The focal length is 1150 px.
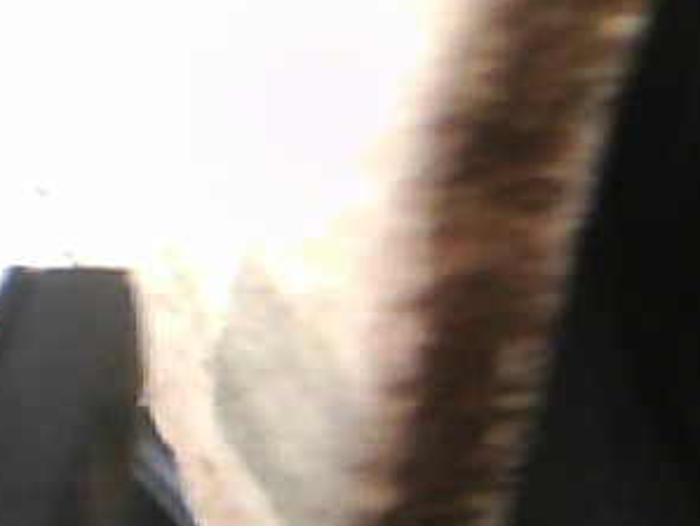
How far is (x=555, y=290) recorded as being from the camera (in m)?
0.09

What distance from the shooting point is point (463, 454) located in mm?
94

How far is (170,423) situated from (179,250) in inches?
0.72

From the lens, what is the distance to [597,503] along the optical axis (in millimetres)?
84

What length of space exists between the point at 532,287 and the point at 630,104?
0.152 feet

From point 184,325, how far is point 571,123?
0.05m

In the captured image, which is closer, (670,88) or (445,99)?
(445,99)

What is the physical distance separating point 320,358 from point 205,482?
0.03 meters

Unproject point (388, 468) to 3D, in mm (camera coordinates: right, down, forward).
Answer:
(3, 16, 93)

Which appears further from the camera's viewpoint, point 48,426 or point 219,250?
point 219,250

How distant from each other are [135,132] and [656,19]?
6.1 centimetres

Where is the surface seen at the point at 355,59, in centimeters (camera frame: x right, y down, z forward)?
(0.1, -1.6, 9.0)

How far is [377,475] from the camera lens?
9.4 cm

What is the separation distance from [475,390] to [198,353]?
0.03 metres

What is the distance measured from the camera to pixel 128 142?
14.0 centimetres

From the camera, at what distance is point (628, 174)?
13.0cm

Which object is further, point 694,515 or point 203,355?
point 203,355

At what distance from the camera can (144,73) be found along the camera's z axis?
5.30 inches

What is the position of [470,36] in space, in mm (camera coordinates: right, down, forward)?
(9, -16, 81)

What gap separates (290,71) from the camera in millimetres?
99

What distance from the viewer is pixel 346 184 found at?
0.09 metres
